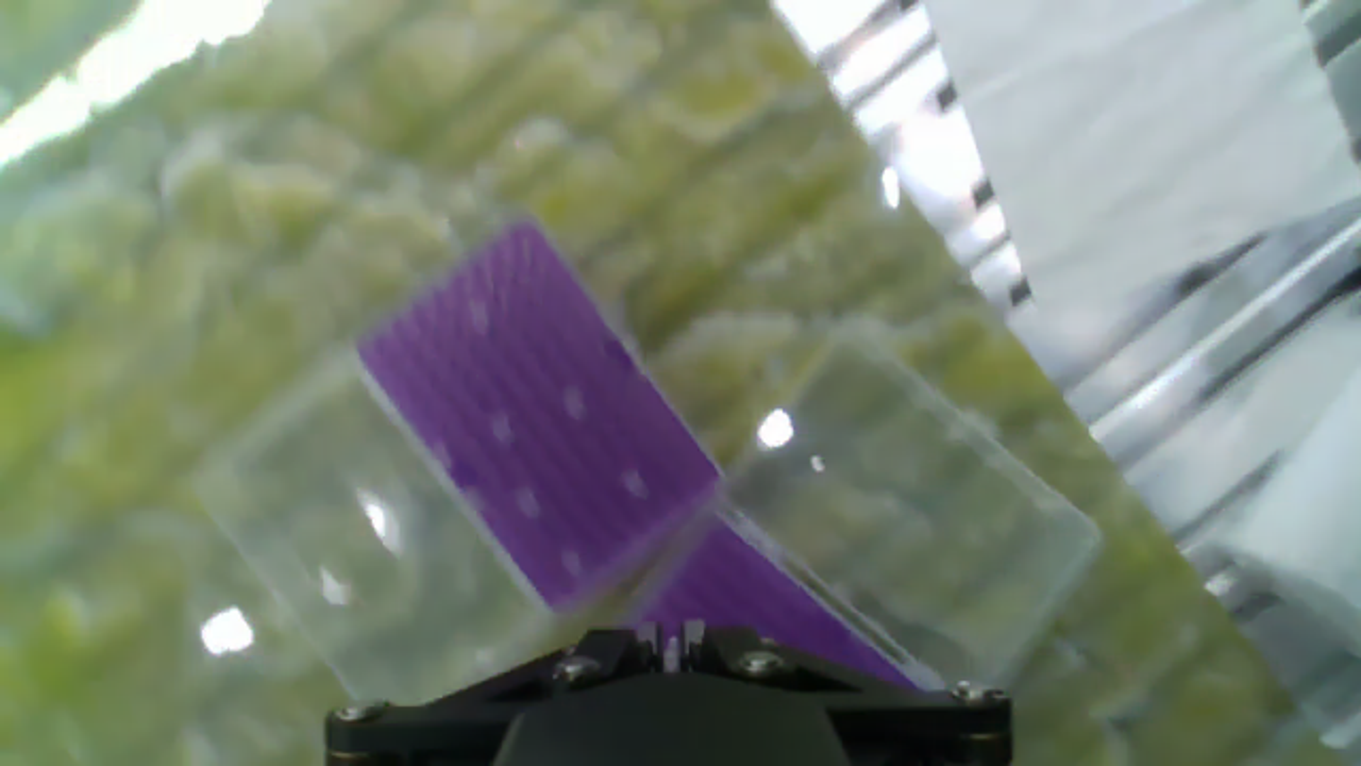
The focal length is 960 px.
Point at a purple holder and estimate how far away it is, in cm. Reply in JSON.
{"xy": [532, 405], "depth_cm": 34.8}
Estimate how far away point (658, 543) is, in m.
0.354
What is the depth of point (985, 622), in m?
0.395
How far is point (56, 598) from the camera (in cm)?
39.9
